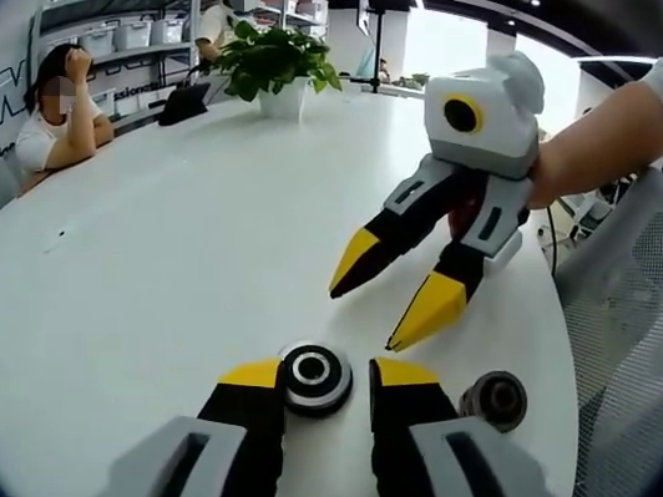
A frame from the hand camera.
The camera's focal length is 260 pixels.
Q: Locate a white pot with one point. Not visible? Then just say "none".
A: column 279, row 101
Q: How distant is the spot at pixel column 151, row 111 from the spot at pixel column 146, row 150?
A: Around 63.2 inches.
Q: how far between the spot at pixel column 357, row 91 and the spot at pixel column 529, row 126
A: approx 67.2 inches
Q: Find a leafy green plant. Give the pixel, then the depth in inches. Not visible? Then just say "none".
A: column 272, row 56, 20.7 inches
